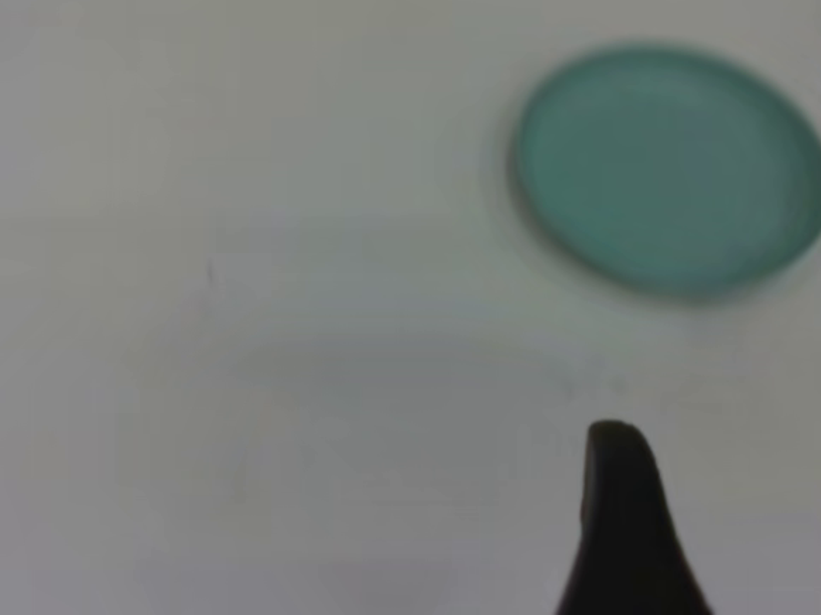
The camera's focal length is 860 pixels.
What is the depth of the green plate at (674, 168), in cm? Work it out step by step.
Physical span: about 19.4 cm
Opposite edges: (529, 100), (813, 242)
Span in the image = sqrt((813 - 529)^2 + (242 - 100)^2) = 318 px
Depth = focal length * physical span / span in the image = 860 * 19.4 / 318 = 52.5 cm
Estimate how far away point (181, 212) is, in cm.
50.3
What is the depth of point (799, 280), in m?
0.52
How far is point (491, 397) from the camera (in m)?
0.46
